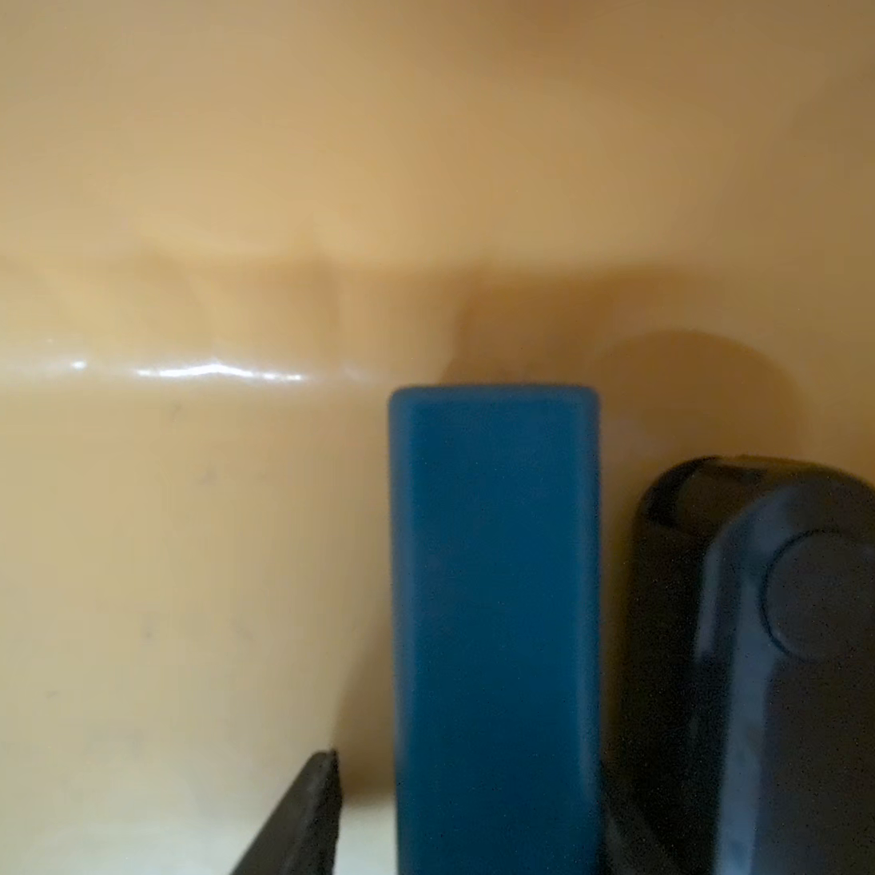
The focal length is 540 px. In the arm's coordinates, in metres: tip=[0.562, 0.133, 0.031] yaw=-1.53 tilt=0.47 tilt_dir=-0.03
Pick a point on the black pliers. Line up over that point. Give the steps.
Black pliers: at (802, 663)
Going straight down, the gripper lands at: (459, 782)
Offset right in the picture: about 0.044 m
Offset up in the picture: about 0.028 m
Picture right, in the arm's axes = (cos(yaw), sin(yaw)) = (cos(-1.53), sin(-1.53)) = (0.041, -0.999)
Picture up, in the arm's axes = (-sin(yaw), cos(yaw)) = (0.999, 0.041)
Move = offset right * picture right + offset up * picture up = 0.044 * (0.041, -0.999) + 0.028 * (0.999, 0.041) = (0.030, -0.043) m
Target = tip + move = (0.562, 0.133) + (0.030, -0.043) = (0.592, 0.090) m
Distance to move = sqrt(0.030^2 + (-0.043)^2) = 0.052 m
Lined up before the move (within 0.02 m)? 0.052 >= 0.02, so no
